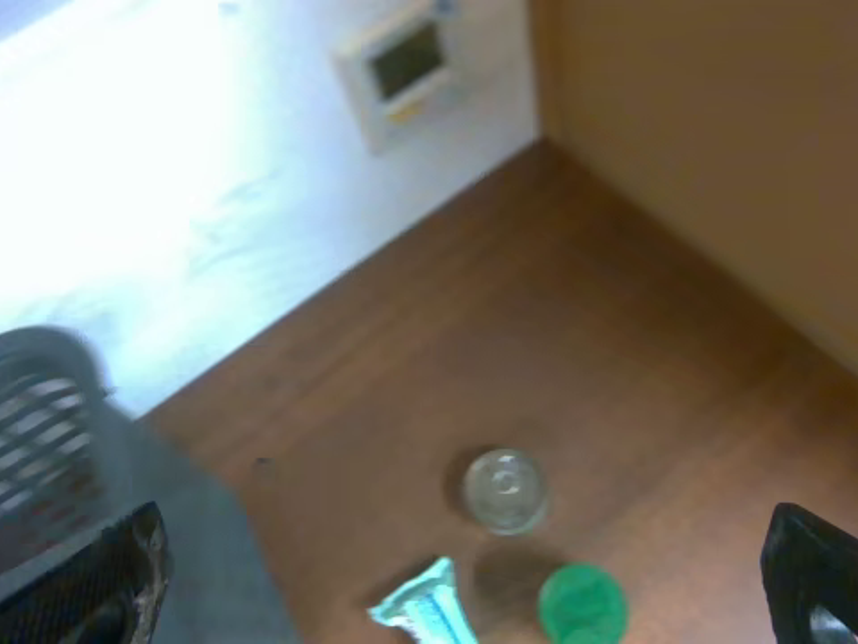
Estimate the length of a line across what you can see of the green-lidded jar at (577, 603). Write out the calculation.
Physical size: about 6.5 cm
Opposite edges: (538, 603), (626, 603)
Size in pixels = 626 - 538 = 88 px
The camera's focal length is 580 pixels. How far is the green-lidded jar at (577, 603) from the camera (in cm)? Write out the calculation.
Distance from the camera = focal length * physical size / size in pixels = 580 * 6.5 / 88 = 42.8 cm
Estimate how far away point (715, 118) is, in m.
0.527
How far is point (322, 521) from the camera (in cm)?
57.8
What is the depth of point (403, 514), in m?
0.571
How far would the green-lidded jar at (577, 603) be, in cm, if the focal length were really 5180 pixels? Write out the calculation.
Distance from the camera = focal length * physical size / size in pixels = 5180 * 6.5 / 88 = 382.6 cm
